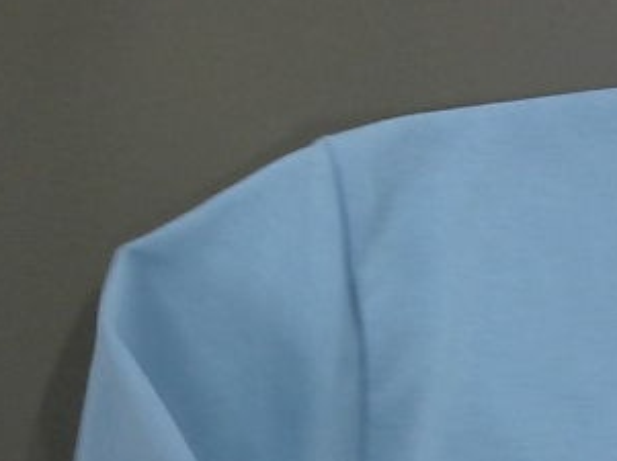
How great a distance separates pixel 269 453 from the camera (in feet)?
0.74

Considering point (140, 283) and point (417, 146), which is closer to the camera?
point (140, 283)

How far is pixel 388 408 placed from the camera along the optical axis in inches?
9.13

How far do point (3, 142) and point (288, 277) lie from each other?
0.09 m

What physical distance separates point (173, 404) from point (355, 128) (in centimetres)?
8.9

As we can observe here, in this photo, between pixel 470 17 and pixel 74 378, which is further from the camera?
pixel 470 17

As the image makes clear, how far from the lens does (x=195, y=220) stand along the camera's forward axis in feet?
0.79

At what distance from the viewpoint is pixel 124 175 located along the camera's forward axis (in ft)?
0.83

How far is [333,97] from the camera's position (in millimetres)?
264

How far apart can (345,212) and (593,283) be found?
0.221ft

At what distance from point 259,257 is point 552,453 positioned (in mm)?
87

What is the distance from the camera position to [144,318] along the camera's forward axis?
23.1 cm

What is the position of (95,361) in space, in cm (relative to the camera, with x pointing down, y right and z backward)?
(3.1, -5.0, -22.5)

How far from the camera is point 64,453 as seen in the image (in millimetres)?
229

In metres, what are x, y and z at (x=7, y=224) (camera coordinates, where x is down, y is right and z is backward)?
(-0.001, -0.077, -0.249)

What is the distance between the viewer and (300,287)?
23.8cm

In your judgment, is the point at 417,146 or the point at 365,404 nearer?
the point at 365,404

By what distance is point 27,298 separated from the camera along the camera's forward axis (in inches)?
9.54

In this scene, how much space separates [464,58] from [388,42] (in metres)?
0.02

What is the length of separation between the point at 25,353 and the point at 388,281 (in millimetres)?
92

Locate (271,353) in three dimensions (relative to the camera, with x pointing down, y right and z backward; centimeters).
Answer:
(3.0, -0.9, -23.4)
